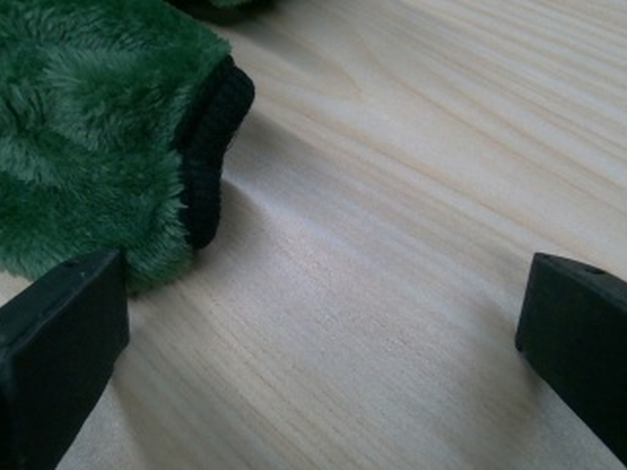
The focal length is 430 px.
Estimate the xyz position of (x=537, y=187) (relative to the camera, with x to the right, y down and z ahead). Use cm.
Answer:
(6.3, -1.4, 12.5)

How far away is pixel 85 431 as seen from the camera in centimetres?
8.8

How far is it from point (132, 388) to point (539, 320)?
85mm

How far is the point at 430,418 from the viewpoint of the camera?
9.5 cm

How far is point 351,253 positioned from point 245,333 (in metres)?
0.034

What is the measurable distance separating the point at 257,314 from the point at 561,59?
0.134m

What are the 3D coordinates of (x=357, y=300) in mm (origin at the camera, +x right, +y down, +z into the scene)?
(11, 16, 106)

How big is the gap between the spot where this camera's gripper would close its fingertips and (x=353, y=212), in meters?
0.017

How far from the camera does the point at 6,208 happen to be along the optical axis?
9.0cm

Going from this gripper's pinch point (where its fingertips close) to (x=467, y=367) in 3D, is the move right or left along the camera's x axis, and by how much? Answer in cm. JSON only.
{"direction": "right", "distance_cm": 3.5}

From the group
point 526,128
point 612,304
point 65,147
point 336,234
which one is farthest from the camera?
point 526,128

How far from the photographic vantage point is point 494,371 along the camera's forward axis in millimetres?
101

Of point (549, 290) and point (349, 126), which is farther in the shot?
point (349, 126)

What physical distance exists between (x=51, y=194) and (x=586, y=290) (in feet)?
0.349

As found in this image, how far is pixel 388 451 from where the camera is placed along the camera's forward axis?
91mm

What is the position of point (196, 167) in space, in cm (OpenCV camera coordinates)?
(-2.6, -1.5, 9.4)

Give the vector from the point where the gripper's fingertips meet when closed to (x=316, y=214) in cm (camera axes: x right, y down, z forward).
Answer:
(0.1, -1.2, 0.4)

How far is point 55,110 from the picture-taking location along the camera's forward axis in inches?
3.49

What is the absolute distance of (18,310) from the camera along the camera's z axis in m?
0.057

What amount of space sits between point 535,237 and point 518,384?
4.0cm

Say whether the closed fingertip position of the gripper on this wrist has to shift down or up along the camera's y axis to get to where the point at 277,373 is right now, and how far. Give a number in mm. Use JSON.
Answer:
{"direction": "down", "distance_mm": 25}

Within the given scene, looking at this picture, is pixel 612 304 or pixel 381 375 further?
pixel 381 375

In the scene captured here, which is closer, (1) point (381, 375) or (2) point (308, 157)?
(1) point (381, 375)

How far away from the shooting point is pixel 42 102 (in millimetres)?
88

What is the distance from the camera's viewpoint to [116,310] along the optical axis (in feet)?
0.256

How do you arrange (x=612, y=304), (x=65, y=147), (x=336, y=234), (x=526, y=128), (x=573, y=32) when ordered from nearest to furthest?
(x=612, y=304) → (x=65, y=147) → (x=336, y=234) → (x=526, y=128) → (x=573, y=32)

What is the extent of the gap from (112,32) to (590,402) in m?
0.116
